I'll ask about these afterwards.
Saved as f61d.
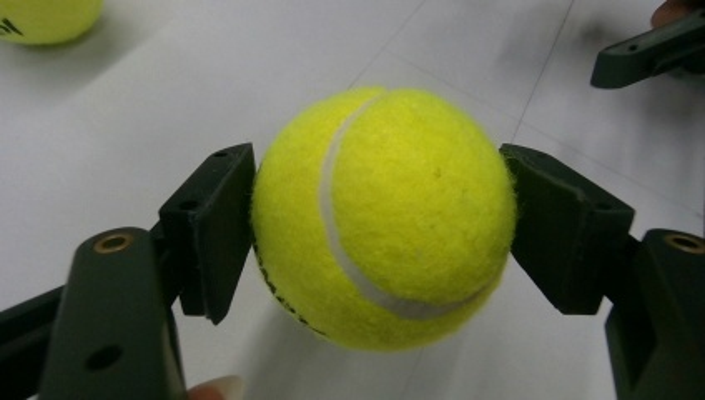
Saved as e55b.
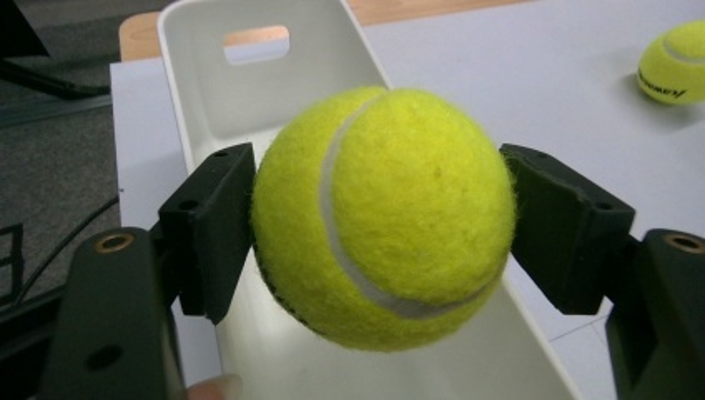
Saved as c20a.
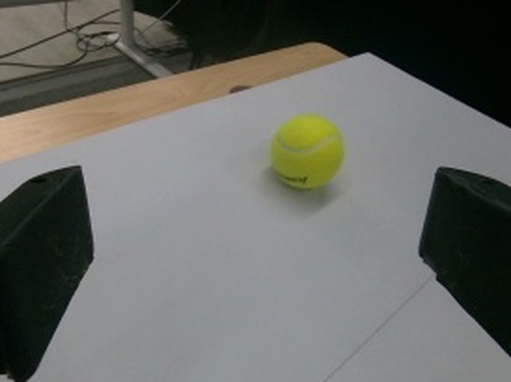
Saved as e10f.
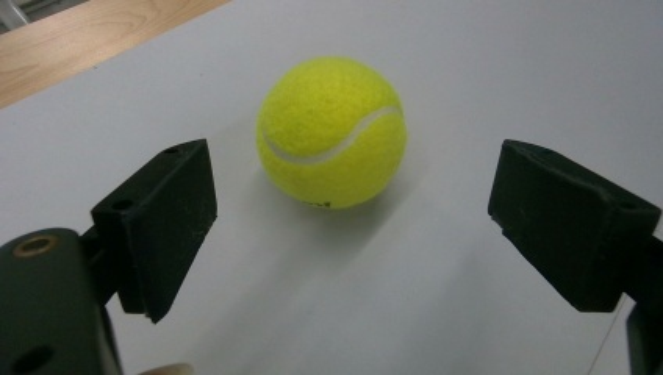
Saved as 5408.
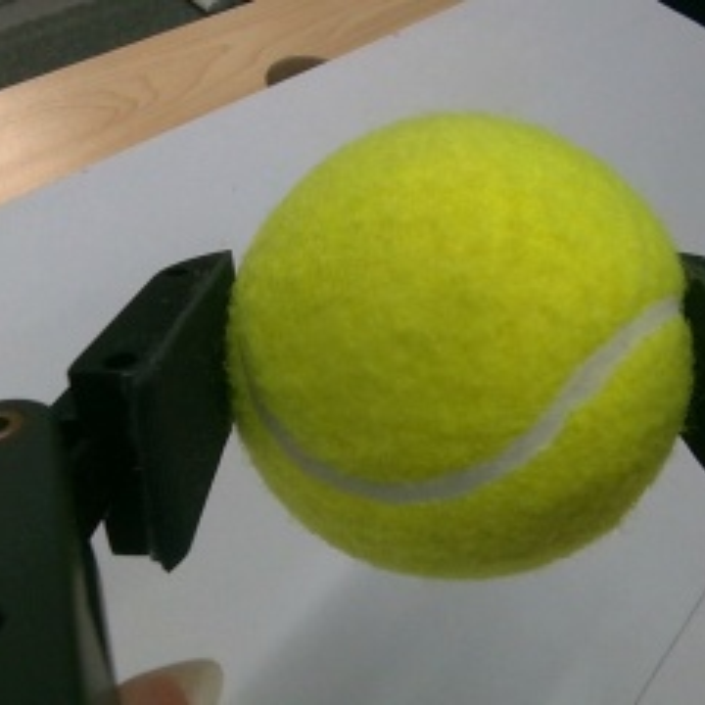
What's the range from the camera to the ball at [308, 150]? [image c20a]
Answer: ~33.7 cm
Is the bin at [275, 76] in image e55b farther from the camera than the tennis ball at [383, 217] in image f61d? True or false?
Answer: true
